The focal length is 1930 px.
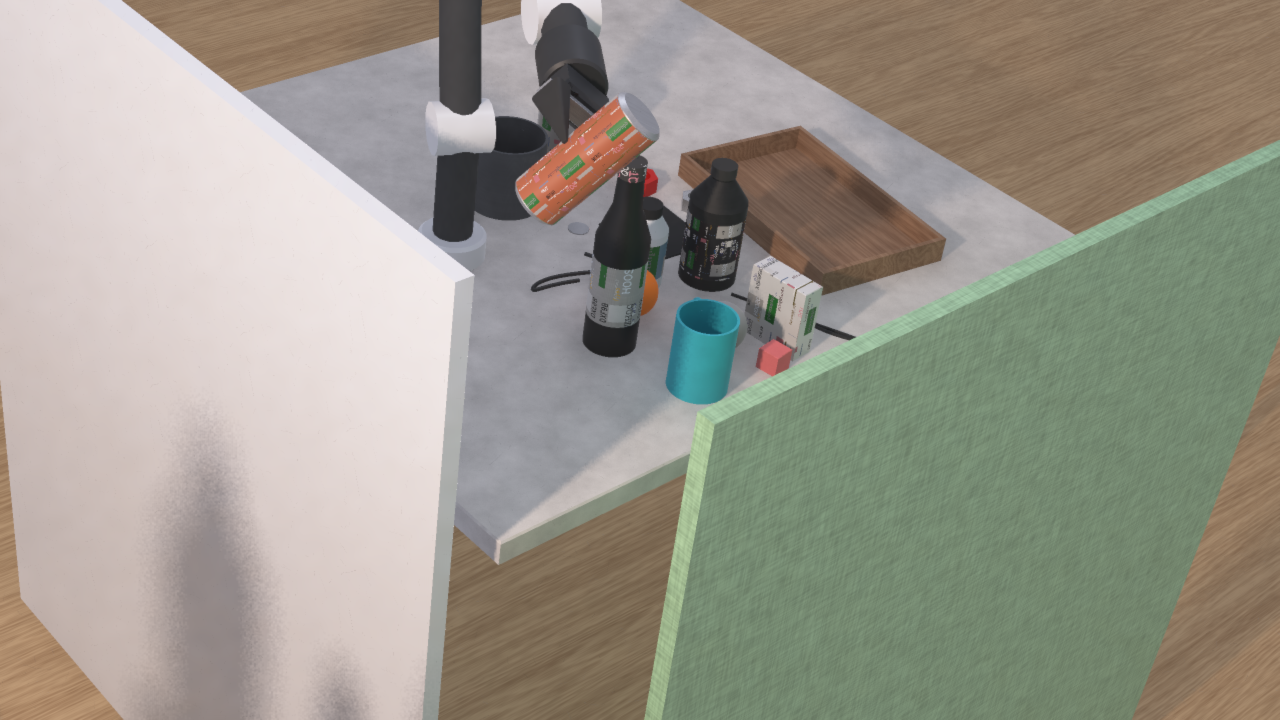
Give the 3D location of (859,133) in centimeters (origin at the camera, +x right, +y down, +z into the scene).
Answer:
(29.4, -30.4, 259.1)

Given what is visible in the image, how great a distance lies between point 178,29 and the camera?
4.09m

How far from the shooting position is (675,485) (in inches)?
120.81

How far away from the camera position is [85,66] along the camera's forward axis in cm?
198.4

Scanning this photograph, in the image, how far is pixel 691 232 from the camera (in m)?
2.21

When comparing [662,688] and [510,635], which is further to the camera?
[510,635]

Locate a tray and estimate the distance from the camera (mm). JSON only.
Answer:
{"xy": [819, 210], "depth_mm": 2411}

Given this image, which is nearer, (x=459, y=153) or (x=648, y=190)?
(x=459, y=153)

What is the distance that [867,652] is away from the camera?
194.6 cm

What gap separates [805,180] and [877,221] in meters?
0.12

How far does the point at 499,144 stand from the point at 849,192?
1.485 ft

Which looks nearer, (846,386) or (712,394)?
(846,386)

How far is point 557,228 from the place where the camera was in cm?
231.1

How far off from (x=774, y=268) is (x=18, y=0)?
2.820 feet

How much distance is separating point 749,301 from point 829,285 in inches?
5.60

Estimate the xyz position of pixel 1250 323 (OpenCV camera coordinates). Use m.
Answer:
(0.693, -0.041, 2.195)

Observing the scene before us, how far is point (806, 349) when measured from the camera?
2157 millimetres

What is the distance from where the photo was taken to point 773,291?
6.978ft
